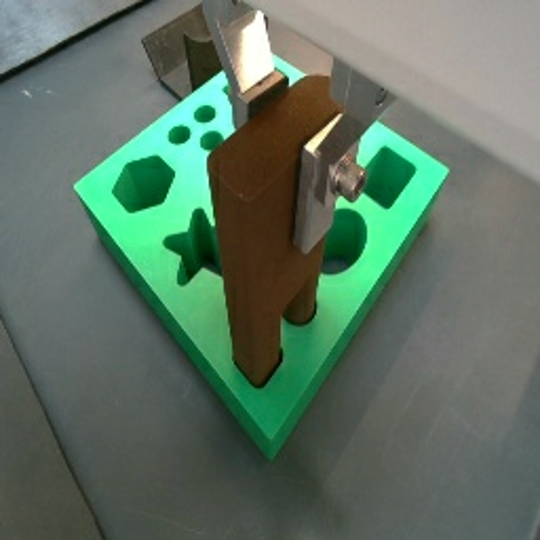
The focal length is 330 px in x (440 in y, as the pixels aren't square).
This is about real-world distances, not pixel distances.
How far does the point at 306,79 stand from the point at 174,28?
1.185 feet

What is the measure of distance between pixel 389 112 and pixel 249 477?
348 millimetres

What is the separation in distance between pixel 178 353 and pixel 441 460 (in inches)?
8.09

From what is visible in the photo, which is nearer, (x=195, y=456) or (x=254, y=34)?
(x=254, y=34)

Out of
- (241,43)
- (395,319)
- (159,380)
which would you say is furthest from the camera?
(395,319)

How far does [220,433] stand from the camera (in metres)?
0.24

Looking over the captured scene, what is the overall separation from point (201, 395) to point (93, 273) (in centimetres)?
13.9

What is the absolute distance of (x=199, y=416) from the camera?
246 mm

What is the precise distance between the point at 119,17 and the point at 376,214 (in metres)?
0.47

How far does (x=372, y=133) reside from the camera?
0.31m

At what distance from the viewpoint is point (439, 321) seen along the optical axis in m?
0.28

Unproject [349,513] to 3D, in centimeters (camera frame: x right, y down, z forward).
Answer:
(5.7, 12.1, 21.8)

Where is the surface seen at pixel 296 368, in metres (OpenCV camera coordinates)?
(0.021, 0.046, 0.210)

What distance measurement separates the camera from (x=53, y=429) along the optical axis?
0.24 metres

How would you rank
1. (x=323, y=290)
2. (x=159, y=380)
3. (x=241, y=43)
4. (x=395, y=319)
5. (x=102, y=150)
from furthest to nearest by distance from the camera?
(x=102, y=150) > (x=395, y=319) > (x=159, y=380) > (x=323, y=290) > (x=241, y=43)

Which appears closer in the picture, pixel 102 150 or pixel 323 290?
pixel 323 290

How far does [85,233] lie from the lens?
32.3 cm

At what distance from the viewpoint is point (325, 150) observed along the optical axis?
0.12m

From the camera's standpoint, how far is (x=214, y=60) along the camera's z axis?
373 millimetres

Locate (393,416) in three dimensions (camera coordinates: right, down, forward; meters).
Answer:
(0.097, 0.081, 0.245)

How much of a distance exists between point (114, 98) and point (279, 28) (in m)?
0.25

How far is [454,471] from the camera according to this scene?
22.8cm

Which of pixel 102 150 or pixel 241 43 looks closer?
pixel 241 43
